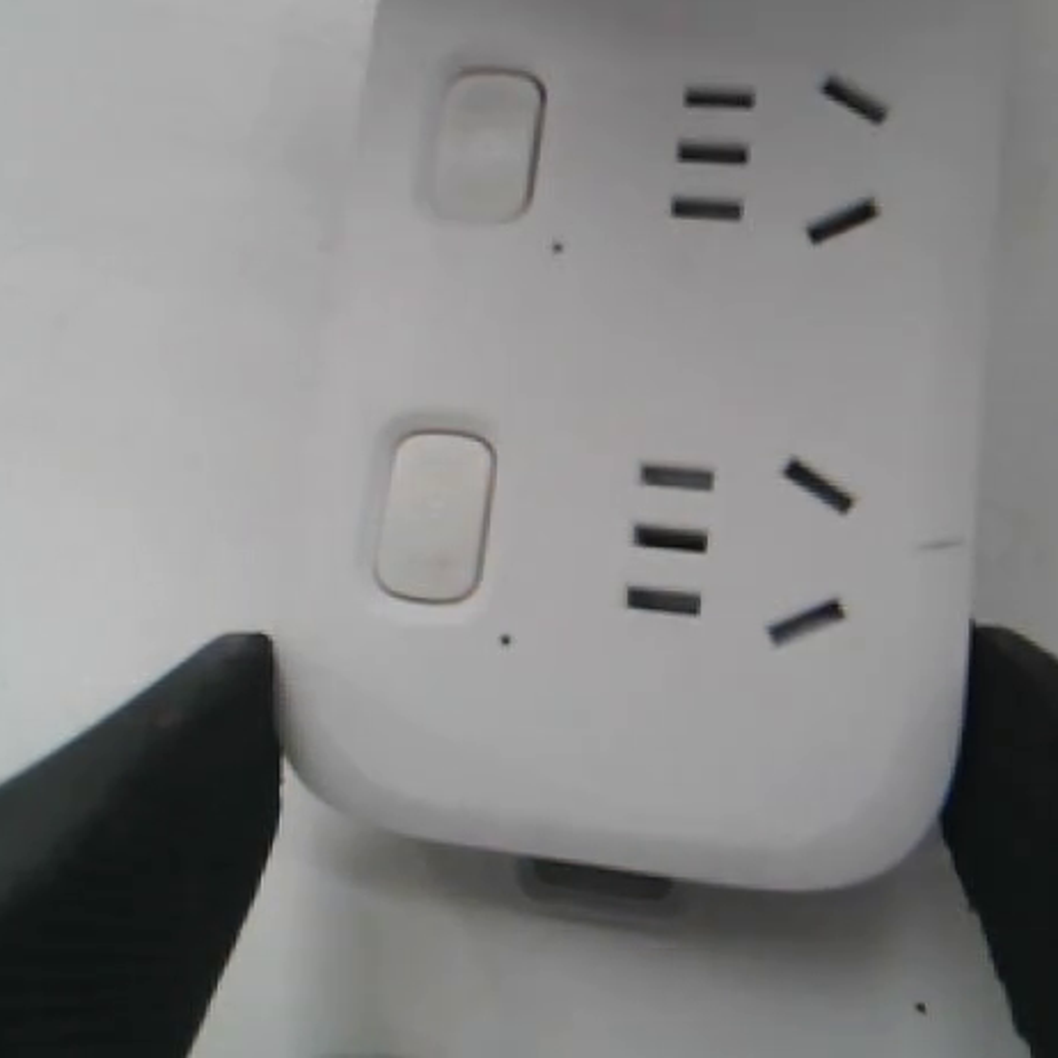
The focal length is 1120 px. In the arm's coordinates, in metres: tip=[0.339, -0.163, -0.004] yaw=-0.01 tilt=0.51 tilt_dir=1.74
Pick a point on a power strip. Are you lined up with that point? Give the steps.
Power strip: at (656, 715)
Going straight down, the gripper lands at: (620, 758)
Error right in the image: about 0.004 m
Error up in the image: about 0.005 m
Image right, in the arm's axes = (cos(yaw), sin(yaw)) = (cos(-0.01), sin(-0.01)) = (1.000, -0.010)
Image up, in the arm's axes = (-sin(yaw), cos(yaw)) = (0.010, 1.000)
Move = error right * image right + error up * image up = 0.004 * (1.000, -0.010) + 0.005 * (0.010, 1.000) = (0.004, 0.005) m
New position = tip + move = (0.339, -0.163) + (0.004, 0.005) = (0.343, -0.158) m
Distance to move = sqrt(0.004^2 + 0.005^2) = 0.006 m
Lined up (within 0.02 m)? 0.006 < 0.02, so yes
